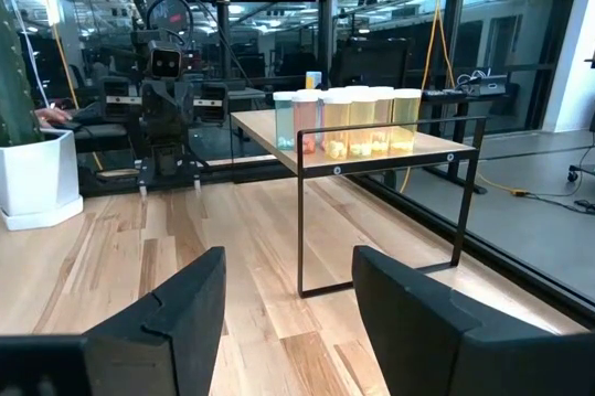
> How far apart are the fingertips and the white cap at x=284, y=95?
About 30.5 centimeters.
